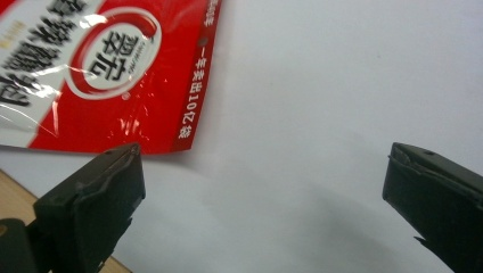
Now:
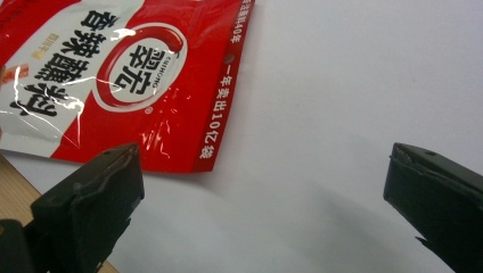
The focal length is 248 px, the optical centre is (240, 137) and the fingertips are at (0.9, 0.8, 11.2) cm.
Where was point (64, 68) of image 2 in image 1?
[33, 57]
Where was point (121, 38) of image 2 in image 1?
[92, 24]
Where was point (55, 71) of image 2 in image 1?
[23, 60]
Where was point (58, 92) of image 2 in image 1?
[29, 82]
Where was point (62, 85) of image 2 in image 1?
[32, 75]
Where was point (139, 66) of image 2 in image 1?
[112, 52]
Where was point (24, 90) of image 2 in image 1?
out of view
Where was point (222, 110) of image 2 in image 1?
[198, 92]
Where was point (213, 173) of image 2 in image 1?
[192, 151]
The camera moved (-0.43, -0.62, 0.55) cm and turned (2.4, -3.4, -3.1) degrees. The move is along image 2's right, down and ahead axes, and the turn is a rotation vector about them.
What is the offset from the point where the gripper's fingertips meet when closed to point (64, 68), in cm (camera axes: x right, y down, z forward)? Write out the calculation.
In image 1: (33, 57)
Lens distortion: small
Corrected for the turn = (33, 57) rotated by (-2.4, 3.4, 3.1) degrees = (63, 62)
Parallax in y = 62 - 68 = -6 px, too small to triangulate
Estimated depth ≈ 17.3 cm
Right of the camera = (x - centre x) × depth / focal length = (64 - 240) × 17.3 / 248 = -12.3 cm
Down from the camera = (y - centre y) × depth / focal length = (68 - 137) × 17.3 / 248 = -4.8 cm
From the fingertips = (right, down, depth) - fingertips = (-12.3, -4.8, 17.3) - (0.9, 0.8, 11.2) = (-13.2, -5.6, 6.1) cm
Between the fingers? no
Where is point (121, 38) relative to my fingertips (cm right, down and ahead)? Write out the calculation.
In image 1: (92, 24)
Lens distortion: small
Corrected for the turn = (92, 24) rotated by (-2.4, 3.4, 3.1) degrees = (119, 33)
Parallax in y = 33 - 38 = -5 px, too small to triangulate
Estimated depth ≈ 19.0 cm
Right of the camera = (x - centre x) × depth / focal length = (121 - 240) × 19.0 / 248 = -9.1 cm
Down from the camera = (y - centre y) × depth / focal length = (38 - 137) × 19.0 / 248 = -7.6 cm
From the fingertips = (right, down, depth) - fingertips = (-9.1, -7.6, 19.0) - (0.9, 0.8, 11.2) = (-10.0, -8.4, 7.8) cm
Between the fingers? no
